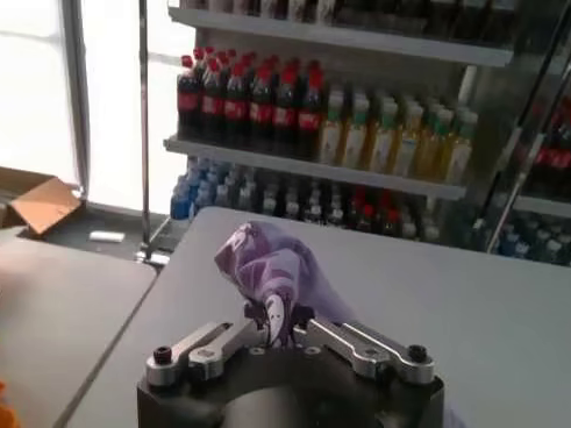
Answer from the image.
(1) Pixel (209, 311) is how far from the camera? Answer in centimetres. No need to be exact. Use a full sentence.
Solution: In camera coordinates, pixel (209, 311) has a depth of 42 cm.
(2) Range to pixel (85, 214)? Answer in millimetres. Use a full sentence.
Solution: Relative to the camera, pixel (85, 214) sits at a depth of 1918 mm.
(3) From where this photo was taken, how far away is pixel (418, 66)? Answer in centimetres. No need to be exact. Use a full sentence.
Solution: Pixel (418, 66) has a depth from the camera of 132 cm.
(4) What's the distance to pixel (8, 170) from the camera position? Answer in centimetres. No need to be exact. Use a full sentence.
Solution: In camera coordinates, pixel (8, 170) has a depth of 184 cm.
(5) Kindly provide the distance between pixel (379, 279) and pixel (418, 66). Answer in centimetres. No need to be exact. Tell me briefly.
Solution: Straight-line distance, pixel (379, 279) to pixel (418, 66): 103 cm.
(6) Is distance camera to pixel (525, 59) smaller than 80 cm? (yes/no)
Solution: No.
